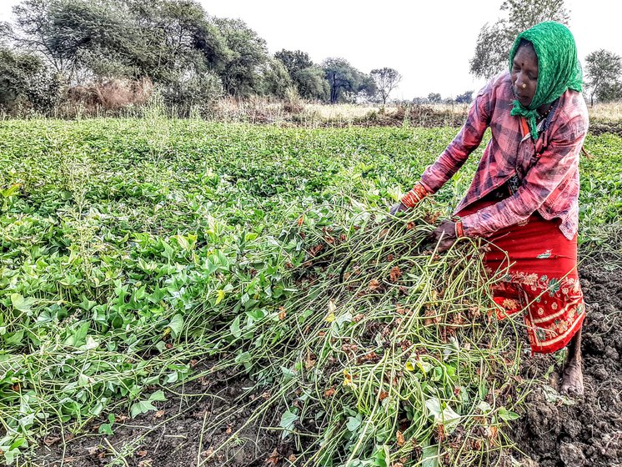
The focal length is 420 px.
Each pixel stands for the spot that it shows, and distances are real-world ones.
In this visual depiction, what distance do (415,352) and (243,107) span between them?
15636 mm

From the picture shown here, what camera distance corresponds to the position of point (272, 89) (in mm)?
29234

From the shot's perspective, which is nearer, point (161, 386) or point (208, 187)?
point (161, 386)

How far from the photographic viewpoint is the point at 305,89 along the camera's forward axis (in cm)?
3459

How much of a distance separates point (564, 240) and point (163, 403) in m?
1.94

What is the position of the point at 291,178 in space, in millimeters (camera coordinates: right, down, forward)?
(-243, -676, 5160)

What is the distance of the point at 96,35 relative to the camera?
2130 cm

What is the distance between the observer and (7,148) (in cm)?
617

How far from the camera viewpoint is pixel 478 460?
1.48 m

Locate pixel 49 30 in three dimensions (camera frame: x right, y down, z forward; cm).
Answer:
(-1359, -1056, 2167)

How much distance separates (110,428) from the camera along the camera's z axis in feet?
5.66

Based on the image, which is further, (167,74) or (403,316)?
(167,74)

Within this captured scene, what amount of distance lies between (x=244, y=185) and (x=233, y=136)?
13.7 ft

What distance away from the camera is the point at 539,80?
1.52 meters

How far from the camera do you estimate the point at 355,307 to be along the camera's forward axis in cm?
174

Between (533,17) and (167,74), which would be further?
(533,17)

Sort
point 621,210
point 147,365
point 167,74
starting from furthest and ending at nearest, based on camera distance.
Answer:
point 167,74
point 621,210
point 147,365

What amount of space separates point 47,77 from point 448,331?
62.2ft

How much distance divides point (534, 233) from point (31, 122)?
1265cm

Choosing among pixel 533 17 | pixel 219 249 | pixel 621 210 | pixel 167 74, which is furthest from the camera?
pixel 533 17

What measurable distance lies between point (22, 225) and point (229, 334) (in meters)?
2.00

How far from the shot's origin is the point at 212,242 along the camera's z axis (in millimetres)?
2762

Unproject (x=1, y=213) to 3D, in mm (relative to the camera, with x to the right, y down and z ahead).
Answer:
(-2677, -177, 3602)
